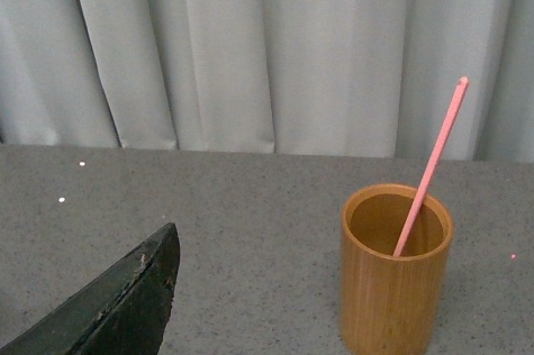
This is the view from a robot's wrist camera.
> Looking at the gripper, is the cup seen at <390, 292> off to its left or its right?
right
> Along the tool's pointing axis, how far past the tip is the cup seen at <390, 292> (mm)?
about 140 millimetres
